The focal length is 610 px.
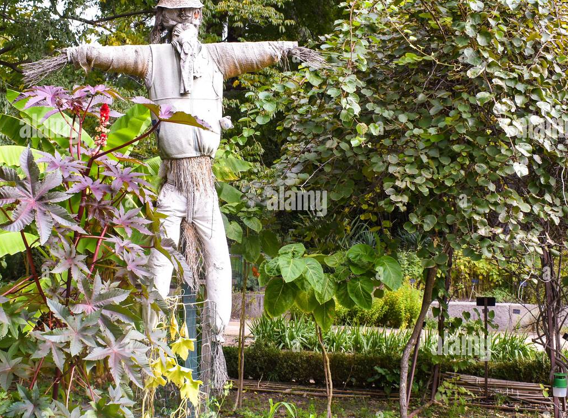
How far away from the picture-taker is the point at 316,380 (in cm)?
522

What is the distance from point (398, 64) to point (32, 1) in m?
6.42

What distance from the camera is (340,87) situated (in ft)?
10.9

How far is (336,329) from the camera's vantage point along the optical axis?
20.4 ft

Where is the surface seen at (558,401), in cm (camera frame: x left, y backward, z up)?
(-167, -366, -117)

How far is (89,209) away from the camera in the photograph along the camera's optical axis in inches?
85.3

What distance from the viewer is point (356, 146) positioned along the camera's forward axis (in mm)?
3561

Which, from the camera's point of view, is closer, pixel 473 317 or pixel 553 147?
pixel 553 147

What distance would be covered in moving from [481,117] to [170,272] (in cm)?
187

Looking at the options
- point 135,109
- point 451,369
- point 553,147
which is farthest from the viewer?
point 451,369

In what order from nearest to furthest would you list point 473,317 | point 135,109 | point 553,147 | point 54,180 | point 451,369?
point 54,180, point 553,147, point 135,109, point 451,369, point 473,317

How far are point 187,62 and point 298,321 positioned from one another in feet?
11.4

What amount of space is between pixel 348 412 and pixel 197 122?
262cm

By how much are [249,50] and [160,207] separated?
3.17 ft

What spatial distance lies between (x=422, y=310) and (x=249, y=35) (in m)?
8.27

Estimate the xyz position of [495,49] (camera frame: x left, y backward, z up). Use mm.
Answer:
(-1110, -3219, 835)

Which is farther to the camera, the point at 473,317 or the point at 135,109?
the point at 473,317

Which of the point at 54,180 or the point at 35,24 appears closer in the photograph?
the point at 54,180

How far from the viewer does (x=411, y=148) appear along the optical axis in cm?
342

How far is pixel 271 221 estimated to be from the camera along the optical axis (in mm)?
4143

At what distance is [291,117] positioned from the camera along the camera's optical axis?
3755mm

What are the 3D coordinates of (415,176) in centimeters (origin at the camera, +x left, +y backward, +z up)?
(-74, -343, 18)

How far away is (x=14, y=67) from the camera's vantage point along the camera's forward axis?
8098mm
